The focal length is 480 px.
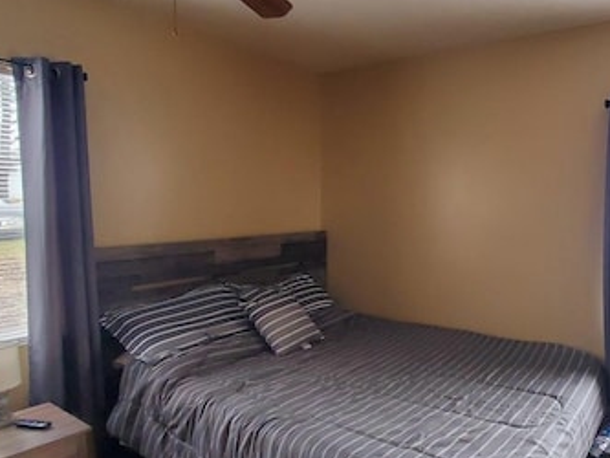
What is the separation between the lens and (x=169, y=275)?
9.52ft

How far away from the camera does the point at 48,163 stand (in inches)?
93.8

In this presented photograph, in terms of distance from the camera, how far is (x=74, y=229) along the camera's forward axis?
2.45 m

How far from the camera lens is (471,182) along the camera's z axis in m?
2.85

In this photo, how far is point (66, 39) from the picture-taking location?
8.46ft

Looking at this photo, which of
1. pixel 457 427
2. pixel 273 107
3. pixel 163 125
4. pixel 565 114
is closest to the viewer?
pixel 457 427

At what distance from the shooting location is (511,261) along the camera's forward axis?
267 cm

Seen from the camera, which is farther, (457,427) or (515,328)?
(515,328)

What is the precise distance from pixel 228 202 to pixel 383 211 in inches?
40.2

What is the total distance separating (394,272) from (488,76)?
1.42 metres

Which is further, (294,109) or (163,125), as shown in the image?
(294,109)

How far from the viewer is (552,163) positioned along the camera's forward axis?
8.13ft

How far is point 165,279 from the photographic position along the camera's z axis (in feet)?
9.48

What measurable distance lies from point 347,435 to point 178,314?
1260 mm

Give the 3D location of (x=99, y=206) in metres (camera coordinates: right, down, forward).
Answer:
(-0.96, -0.10, 2.68)

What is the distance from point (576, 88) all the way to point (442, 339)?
1.61m

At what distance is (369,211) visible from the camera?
3.43 meters

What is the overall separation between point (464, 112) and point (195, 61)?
1602mm

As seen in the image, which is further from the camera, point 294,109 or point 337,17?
point 294,109

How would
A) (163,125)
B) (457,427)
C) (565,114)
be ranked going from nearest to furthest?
(457,427) < (565,114) < (163,125)

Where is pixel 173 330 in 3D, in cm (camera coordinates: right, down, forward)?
(-61, 51, 257)

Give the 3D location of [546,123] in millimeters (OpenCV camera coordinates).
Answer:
(1364, -596, 2501)

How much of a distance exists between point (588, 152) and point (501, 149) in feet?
1.68
